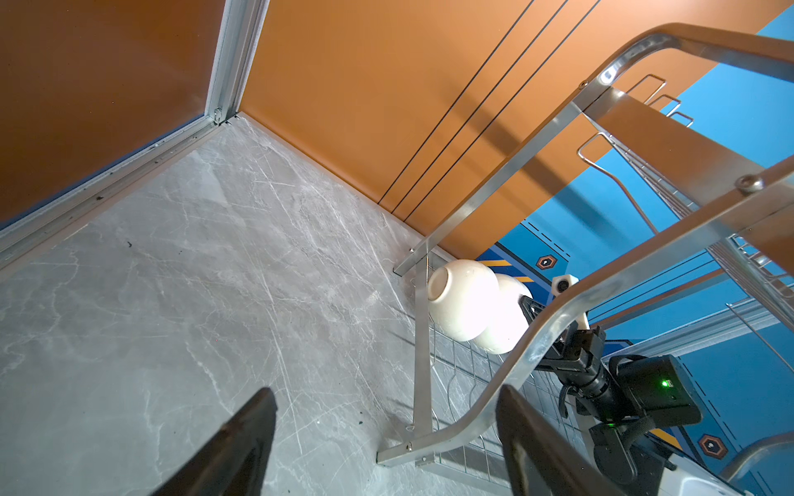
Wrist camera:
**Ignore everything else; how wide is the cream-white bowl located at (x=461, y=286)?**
Approximately 0.093 m

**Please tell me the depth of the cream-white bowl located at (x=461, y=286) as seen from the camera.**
Approximately 0.376 m

